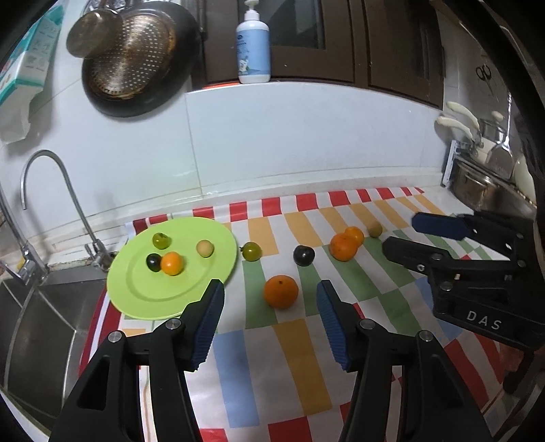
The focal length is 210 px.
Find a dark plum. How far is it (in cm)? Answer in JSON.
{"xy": [304, 255], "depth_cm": 28.3}
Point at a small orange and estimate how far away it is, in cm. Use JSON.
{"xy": [171, 262], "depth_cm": 27.0}
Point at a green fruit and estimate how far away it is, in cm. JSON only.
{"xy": [251, 251], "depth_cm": 29.7}
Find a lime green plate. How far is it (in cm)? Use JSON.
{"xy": [143, 292], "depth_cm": 25.2}
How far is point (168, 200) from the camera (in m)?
0.384
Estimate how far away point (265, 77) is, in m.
0.307
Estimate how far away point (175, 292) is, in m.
0.256
